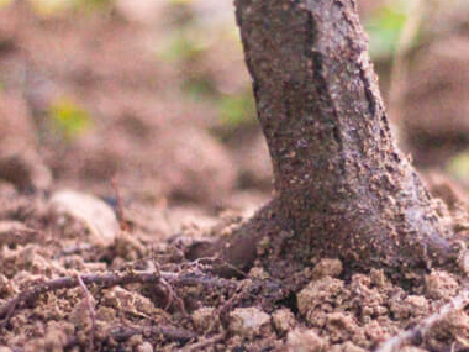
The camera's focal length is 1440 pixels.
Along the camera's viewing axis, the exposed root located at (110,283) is 21.6 in out.
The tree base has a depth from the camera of 21.2 in.
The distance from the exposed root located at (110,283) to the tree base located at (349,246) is 3.6 in.
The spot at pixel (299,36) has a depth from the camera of 20.2 in.
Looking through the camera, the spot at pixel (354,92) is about 20.7 in away.
